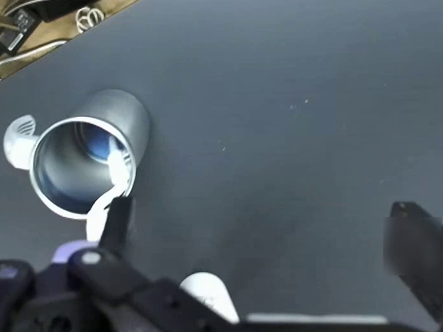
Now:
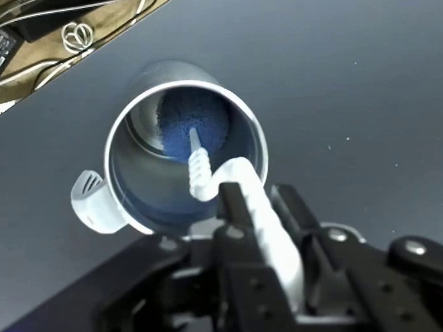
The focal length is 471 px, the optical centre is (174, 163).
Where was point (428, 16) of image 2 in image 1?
[371, 7]
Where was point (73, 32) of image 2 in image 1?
[86, 16]
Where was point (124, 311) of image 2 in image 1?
on the gripper
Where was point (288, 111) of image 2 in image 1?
[258, 75]
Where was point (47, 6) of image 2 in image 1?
out of view
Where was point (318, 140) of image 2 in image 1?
[281, 101]
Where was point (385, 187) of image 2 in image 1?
[332, 143]
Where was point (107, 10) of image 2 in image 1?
out of view
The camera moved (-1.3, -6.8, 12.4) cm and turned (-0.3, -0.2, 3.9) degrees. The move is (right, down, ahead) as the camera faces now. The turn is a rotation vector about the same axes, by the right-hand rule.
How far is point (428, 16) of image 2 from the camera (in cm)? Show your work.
In image 1: (371, 7)
Lens distortion: small
Without the rotation = (371, 7) rotated by (0.3, 0.2, -3.9) degrees = (362, -9)
Parallax in x = 362 − 428 = -66 px
Pixels from centre = 362 − 174 = 188 px
Depth = (focal length × move right − pixels from centre × move ahead) ÷ parallax = (471 × (-1.3) − 188 × 12.4) ÷ (-66) = (-612.3 − 2331.2) ÷ (-66) = -2943.5 ÷ (-66) = 44.6 cm
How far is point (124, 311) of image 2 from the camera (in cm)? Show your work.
In image 1: it moves with the camera, so can't triangulate
Depth ≈ 9.9 cm
